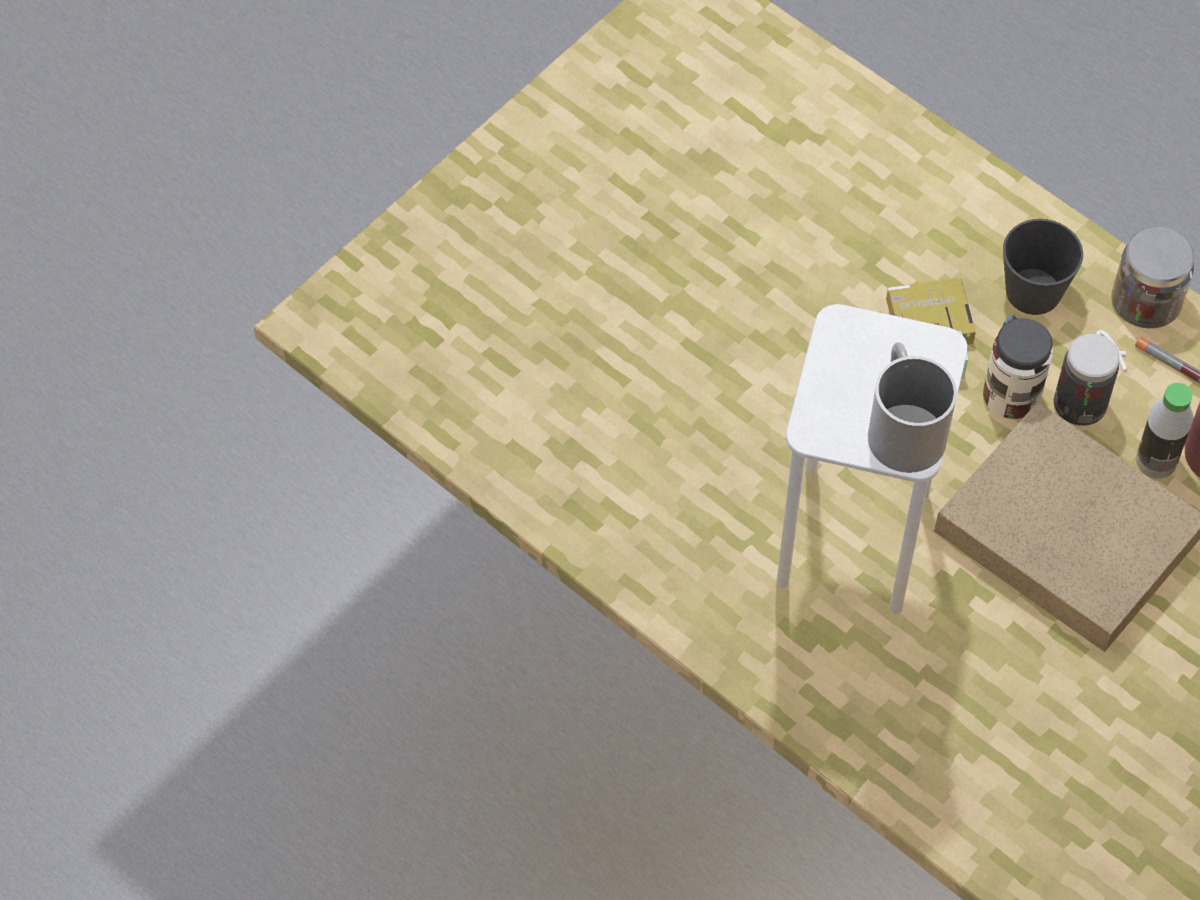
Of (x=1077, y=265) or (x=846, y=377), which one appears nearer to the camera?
(x=846, y=377)

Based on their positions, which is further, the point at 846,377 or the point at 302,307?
the point at 302,307

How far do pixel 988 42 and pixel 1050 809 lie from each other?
6.196 ft

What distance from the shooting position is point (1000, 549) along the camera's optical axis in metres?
3.16

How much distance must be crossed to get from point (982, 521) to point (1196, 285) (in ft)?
4.46

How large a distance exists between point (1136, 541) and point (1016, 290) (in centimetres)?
34.1

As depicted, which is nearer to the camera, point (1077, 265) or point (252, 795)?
point (1077, 265)

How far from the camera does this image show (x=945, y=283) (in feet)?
11.02

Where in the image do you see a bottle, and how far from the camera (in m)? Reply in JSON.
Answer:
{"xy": [1166, 432], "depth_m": 3.176}

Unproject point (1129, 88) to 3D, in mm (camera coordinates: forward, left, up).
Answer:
(4595, -831, 568)

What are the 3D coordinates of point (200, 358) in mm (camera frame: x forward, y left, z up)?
(4334, 592, 136)

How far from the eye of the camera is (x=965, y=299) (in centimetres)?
334.9

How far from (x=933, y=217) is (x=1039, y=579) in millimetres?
512

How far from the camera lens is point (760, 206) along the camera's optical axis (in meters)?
3.44

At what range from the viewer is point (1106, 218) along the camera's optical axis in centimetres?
446.9

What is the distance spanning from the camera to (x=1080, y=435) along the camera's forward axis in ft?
10.62

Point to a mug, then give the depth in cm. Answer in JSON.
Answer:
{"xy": [911, 412], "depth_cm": 293.5}

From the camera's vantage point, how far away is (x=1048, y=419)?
10.652 feet

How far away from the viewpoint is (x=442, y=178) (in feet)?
11.36
